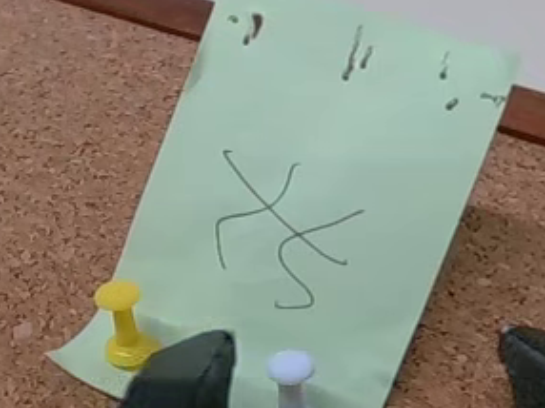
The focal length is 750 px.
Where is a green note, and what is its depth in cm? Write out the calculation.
Position in the image: (315, 218)
Edge pixels: (153, 167), (436, 276)
Size in pixels = √((436 − 153)² + (276 − 167)²) = 303 px
Actual size ≈ 5.0 cm
Depth = focal length × actual size ÷ size in pixels = 750 × 5.0 ÷ 303 = 12.4 cm
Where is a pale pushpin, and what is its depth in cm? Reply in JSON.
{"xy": [290, 393], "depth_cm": 10.4}
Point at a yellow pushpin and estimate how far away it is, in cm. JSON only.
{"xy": [122, 321], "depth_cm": 11.1}
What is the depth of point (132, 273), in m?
0.12
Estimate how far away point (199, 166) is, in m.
0.12
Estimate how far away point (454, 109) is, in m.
0.12
